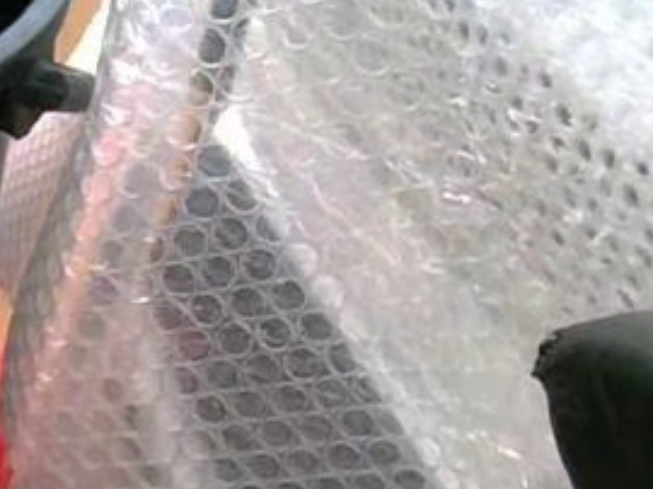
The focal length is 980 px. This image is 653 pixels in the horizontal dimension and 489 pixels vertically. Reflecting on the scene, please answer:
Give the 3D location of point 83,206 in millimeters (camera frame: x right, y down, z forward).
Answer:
(-65, -10, 256)

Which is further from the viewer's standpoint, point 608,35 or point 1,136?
point 1,136

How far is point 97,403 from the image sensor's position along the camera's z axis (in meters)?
0.28

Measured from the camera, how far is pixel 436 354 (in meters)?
0.22

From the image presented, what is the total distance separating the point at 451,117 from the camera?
0.656 feet

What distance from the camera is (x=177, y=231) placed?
9.82 inches

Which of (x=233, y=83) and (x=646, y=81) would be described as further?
(x=233, y=83)

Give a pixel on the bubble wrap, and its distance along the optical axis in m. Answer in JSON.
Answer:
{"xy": [467, 209], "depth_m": 0.202}

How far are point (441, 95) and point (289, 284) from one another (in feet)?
0.20

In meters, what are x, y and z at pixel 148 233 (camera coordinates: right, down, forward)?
(-0.047, -0.003, 0.252)

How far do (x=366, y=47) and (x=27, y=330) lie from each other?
141 mm

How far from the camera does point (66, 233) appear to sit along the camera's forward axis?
0.860 ft

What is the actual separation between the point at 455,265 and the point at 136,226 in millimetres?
88

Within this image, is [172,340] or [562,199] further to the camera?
[172,340]

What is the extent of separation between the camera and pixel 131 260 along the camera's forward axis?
0.842 ft

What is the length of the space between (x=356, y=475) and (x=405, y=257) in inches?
2.38

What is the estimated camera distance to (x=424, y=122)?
0.669 ft

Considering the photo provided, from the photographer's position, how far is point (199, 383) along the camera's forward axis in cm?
26.4
